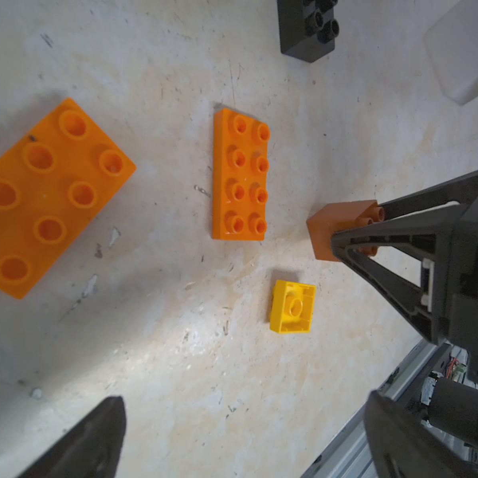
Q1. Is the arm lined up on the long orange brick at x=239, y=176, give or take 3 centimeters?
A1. no

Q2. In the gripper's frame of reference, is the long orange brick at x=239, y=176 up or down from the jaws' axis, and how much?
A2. up: 5.7 centimeters

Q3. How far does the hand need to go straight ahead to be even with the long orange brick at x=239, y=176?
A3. 8.5 centimeters

